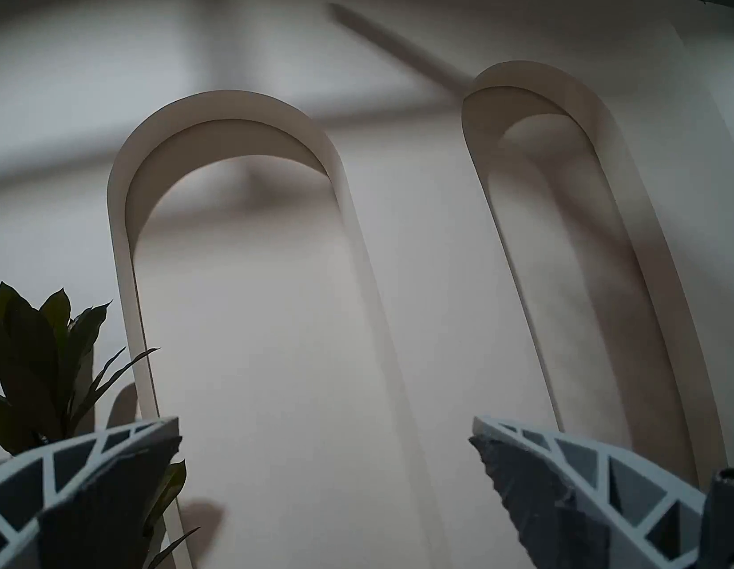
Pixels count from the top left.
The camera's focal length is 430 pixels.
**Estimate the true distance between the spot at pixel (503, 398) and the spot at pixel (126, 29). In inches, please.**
approx. 75.6 in

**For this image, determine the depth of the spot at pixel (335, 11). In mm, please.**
approx. 1684 mm

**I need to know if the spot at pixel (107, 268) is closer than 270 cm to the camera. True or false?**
true

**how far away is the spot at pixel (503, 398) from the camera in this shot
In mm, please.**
approx. 1447 mm

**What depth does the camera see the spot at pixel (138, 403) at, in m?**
approx. 1.177 m

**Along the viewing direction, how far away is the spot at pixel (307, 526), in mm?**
approx. 1386 mm

